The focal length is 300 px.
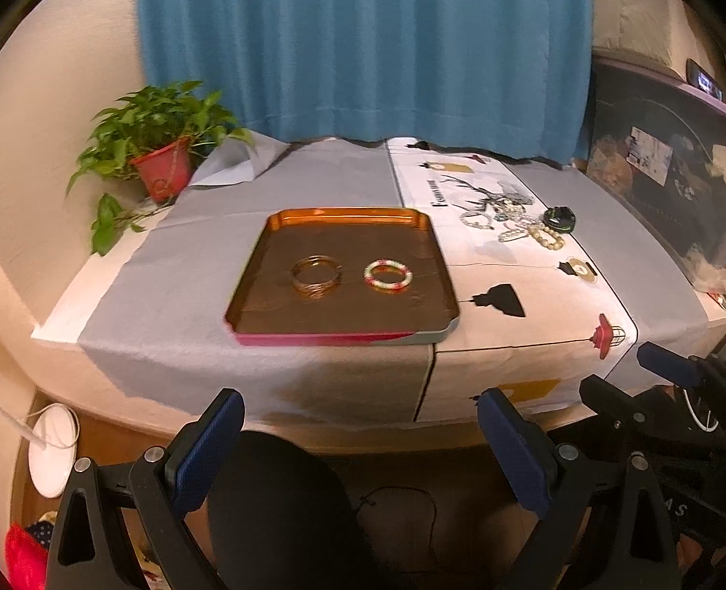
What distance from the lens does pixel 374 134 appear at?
715mm

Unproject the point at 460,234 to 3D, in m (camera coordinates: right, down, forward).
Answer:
(0.150, -0.093, 0.433)

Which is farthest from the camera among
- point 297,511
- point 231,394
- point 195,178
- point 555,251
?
point 195,178

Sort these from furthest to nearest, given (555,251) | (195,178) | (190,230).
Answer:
1. (195,178)
2. (190,230)
3. (555,251)

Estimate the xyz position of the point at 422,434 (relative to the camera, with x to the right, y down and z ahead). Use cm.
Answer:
(12.1, 28.3, 54.7)

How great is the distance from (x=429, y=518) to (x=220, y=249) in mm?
737

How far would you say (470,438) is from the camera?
595 mm

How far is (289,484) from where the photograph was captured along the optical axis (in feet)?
0.672

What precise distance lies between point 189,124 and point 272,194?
0.940ft

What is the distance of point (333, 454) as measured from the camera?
2.113 ft

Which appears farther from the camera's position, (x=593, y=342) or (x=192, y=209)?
(x=192, y=209)

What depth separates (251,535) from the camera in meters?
0.157

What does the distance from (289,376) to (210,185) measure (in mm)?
539

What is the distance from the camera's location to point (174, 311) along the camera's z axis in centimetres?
33.0

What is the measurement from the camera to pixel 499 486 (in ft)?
1.950

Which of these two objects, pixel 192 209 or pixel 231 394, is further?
pixel 192 209

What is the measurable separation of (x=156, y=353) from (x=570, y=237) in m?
0.677

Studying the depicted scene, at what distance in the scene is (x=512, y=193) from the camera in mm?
563

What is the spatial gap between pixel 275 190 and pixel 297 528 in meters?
0.574

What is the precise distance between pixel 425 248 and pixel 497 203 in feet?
0.768

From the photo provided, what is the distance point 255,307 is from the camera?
1.091 feet

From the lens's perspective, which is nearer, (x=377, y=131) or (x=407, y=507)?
(x=407, y=507)

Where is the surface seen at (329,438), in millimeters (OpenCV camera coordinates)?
(-71, 300, 564)
